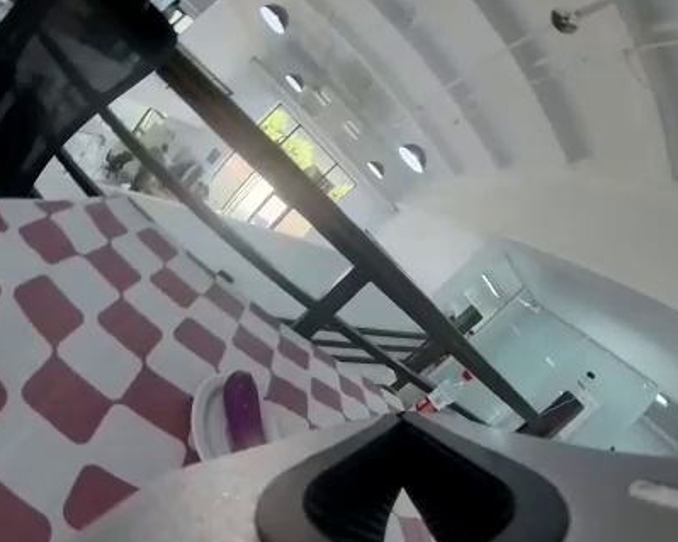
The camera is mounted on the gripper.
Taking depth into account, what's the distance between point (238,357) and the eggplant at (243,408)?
14.7cm
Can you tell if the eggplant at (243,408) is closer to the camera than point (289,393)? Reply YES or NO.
YES
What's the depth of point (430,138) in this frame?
514.2cm
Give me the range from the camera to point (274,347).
56.5cm
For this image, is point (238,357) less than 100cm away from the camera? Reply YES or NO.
YES
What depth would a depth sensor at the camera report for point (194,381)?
34.9cm
